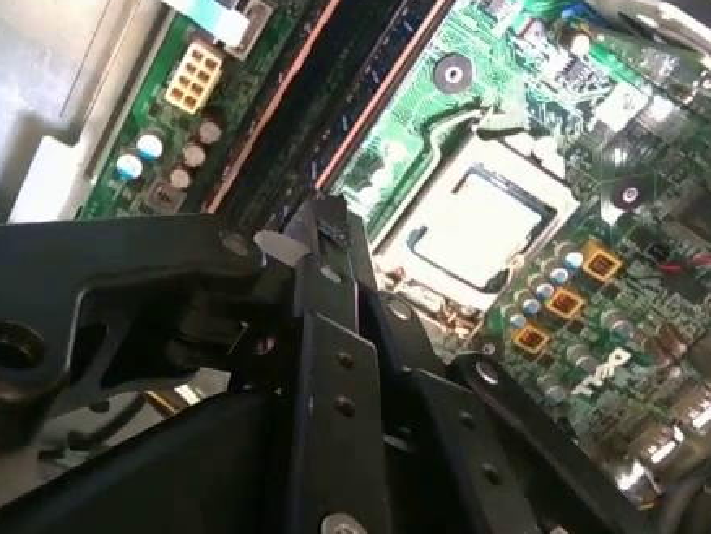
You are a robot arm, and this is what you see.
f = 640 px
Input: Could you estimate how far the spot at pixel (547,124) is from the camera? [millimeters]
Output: Somewhere near 210 mm.
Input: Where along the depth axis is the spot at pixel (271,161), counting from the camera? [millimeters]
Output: Approximately 202 mm.
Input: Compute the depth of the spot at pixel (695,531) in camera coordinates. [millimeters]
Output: Somewhere near 212 mm.
